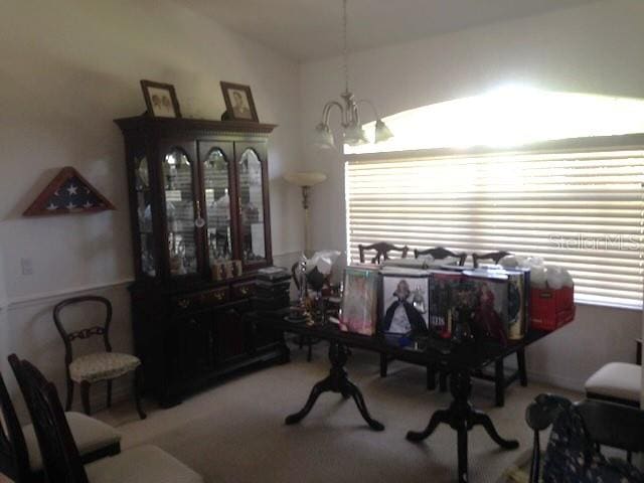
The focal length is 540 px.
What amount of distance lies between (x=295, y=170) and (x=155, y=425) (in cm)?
269

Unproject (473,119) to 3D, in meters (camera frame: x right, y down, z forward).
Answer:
(1.20, -0.97, 4.32)

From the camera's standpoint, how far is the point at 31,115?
3.46 m

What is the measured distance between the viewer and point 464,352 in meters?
2.45

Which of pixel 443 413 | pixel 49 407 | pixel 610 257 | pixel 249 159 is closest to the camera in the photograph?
pixel 49 407

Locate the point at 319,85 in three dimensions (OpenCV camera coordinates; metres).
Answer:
(-0.02, -1.47, 5.11)

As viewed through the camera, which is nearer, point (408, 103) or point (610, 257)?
point (610, 257)

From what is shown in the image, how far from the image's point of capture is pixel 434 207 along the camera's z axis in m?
4.54

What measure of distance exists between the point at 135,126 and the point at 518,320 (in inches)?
109

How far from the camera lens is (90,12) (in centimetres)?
370

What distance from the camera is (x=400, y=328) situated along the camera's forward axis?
8.82 feet

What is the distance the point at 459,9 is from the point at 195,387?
3282mm

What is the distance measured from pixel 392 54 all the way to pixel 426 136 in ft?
2.41

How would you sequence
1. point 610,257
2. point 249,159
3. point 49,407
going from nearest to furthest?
1. point 49,407
2. point 610,257
3. point 249,159

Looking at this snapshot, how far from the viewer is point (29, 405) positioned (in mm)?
2078

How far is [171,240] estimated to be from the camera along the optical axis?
3943mm

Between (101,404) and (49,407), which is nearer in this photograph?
(49,407)

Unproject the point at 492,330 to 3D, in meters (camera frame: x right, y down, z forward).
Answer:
(0.79, 0.42, 2.54)

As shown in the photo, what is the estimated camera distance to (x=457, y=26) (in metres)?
4.07

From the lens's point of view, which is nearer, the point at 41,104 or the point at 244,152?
the point at 41,104

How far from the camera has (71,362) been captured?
356cm

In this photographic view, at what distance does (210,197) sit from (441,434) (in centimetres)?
234

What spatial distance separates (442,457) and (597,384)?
3.08ft
